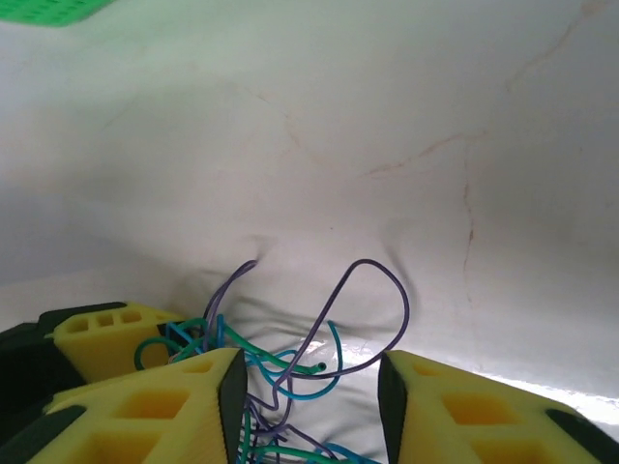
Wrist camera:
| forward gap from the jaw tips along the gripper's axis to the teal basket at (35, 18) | 15.8 cm |
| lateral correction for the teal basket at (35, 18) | Left |
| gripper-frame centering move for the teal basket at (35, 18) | Left: 14.7 cm and up: 8.3 cm |
